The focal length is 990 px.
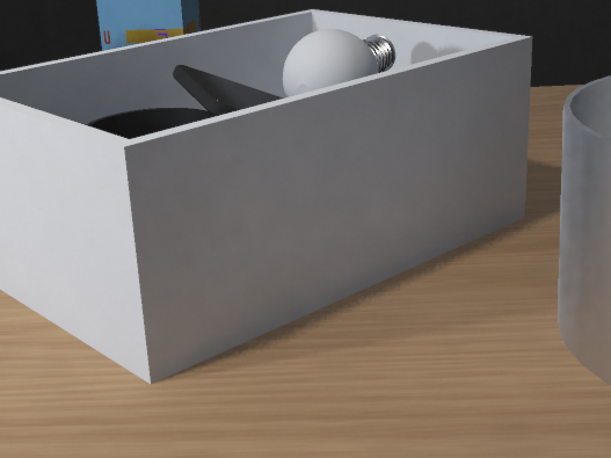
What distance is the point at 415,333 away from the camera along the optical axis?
517 mm

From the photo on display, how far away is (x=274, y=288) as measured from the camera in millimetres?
519

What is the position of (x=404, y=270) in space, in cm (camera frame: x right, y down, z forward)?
(5.8, 2.5, 59.0)

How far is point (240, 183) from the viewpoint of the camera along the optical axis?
486mm

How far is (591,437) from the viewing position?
0.423 meters

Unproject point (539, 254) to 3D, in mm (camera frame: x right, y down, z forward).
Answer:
(142, 15, 606)

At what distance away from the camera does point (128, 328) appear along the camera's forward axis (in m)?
0.479

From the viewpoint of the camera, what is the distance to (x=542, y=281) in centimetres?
57.0

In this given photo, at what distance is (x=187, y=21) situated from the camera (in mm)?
832

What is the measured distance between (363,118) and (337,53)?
0.072m

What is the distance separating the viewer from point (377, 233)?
0.565 meters

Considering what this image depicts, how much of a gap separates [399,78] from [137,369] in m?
0.211

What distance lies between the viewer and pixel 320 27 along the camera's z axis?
2.446ft

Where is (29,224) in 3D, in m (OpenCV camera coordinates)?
(-0.149, -0.003, 0.531)
